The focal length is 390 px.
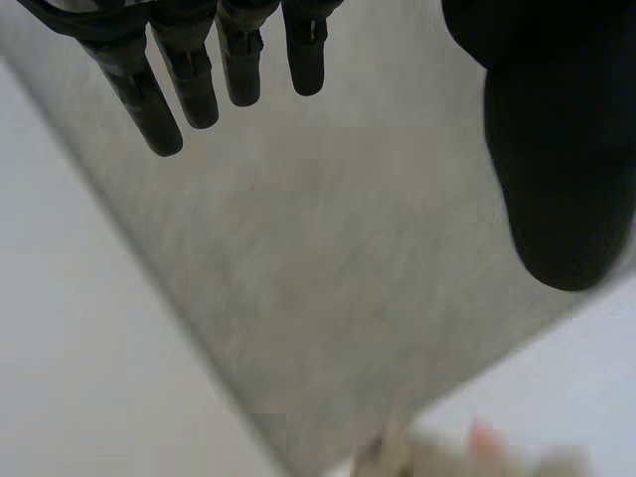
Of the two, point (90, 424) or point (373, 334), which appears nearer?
point (90, 424)

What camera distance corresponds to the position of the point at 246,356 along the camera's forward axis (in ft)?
2.039

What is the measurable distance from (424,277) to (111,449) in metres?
0.494

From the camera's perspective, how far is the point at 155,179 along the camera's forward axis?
0.612m

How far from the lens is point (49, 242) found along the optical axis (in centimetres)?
54.6

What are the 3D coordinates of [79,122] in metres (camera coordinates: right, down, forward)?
(-0.375, -0.187, 0.608)

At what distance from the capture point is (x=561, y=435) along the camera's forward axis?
1.326ft

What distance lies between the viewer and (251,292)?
0.618 metres

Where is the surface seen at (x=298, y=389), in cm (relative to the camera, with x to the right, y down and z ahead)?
(-3.2, 23.5, 62.1)

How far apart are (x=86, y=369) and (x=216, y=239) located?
24.8 cm

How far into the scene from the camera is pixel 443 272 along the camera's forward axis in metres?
0.612

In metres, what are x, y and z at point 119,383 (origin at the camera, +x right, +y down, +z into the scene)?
(-0.271, 0.192, 0.526)

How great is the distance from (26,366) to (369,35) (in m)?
0.663

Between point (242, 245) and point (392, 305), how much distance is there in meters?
0.253

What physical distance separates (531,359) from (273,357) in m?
0.384

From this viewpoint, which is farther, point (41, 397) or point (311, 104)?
point (311, 104)

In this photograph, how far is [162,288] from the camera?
0.619 metres

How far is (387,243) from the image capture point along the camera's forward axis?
612 millimetres

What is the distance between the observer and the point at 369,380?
0.619 m

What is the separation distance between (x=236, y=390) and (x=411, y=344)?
29.0 cm

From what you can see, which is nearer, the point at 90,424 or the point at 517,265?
the point at 90,424
